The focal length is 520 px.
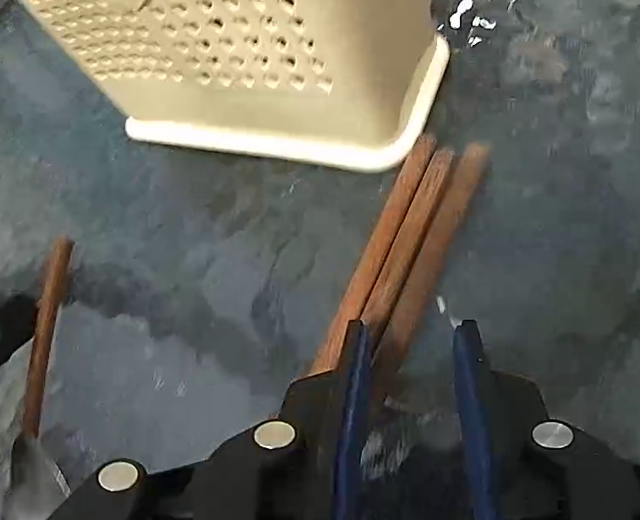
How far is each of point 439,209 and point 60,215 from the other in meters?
0.168

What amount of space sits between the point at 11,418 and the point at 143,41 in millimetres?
153

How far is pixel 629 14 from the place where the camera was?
0.160 m

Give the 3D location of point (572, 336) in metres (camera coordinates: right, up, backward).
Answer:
(0.065, -0.021, -0.124)

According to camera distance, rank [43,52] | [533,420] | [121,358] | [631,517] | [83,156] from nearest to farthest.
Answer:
[631,517], [533,420], [121,358], [83,156], [43,52]

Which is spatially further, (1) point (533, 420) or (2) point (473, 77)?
(2) point (473, 77)

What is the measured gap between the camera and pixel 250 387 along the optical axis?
0.490 ft

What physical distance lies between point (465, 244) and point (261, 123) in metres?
0.078

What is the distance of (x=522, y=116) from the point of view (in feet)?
0.515

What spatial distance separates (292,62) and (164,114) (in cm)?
7.7

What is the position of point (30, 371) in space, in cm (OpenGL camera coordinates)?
(-11.8, -4.7, -18.4)

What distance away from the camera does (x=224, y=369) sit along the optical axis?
0.155 meters

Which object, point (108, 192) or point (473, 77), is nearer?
point (473, 77)

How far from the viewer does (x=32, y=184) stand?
9.33 inches

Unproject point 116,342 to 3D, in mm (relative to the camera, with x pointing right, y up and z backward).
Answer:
(-73, -30, -174)

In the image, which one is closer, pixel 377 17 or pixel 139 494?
pixel 139 494

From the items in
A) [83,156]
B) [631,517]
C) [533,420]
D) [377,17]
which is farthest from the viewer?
[83,156]

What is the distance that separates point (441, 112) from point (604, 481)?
0.441 feet

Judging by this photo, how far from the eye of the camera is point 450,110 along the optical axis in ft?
0.550

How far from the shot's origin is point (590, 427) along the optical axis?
113 millimetres

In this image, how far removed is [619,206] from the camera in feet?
0.436

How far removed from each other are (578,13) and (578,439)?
6.62 inches

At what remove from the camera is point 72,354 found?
179mm
